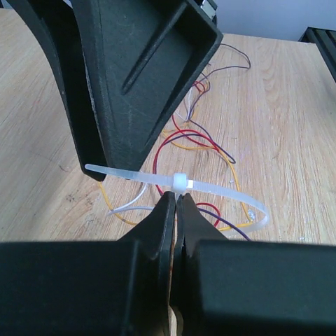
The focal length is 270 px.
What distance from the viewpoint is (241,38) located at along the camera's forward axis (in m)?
0.55

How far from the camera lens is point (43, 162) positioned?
31.3 centimetres

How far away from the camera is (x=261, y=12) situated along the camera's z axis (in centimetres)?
59.7

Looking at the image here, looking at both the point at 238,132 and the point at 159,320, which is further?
the point at 238,132

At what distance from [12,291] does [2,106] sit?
1.352 feet

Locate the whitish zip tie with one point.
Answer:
[217, 190]

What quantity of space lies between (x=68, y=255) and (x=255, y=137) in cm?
35.2

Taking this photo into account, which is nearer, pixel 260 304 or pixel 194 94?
pixel 260 304

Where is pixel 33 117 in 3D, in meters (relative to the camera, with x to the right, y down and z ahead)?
(-0.177, -0.067, 0.363)

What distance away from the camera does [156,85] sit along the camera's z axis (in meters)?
0.13

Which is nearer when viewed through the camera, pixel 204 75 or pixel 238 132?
pixel 238 132

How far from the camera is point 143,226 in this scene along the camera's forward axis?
9.4 centimetres

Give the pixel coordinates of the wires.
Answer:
(192,137)

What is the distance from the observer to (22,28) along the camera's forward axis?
530mm

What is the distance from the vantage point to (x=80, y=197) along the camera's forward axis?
284 mm

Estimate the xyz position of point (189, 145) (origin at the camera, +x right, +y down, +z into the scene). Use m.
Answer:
(0.027, -0.028, 0.342)

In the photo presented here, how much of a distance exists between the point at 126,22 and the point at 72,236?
199 mm

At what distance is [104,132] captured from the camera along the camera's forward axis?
115 millimetres
